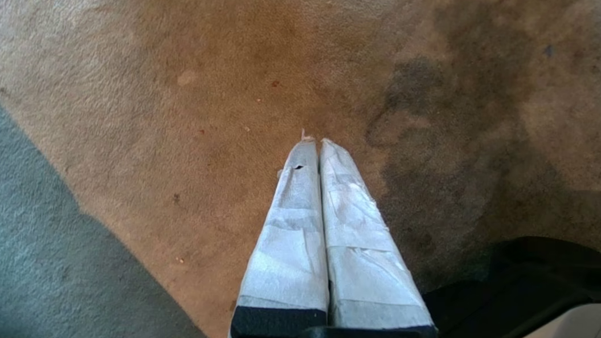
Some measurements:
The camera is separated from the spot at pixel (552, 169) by 538 mm.
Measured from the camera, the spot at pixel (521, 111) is 524 mm away.
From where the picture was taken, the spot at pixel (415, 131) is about 526 mm away.
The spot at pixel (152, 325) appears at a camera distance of 562 mm.
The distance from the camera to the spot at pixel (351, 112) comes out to 519 mm.
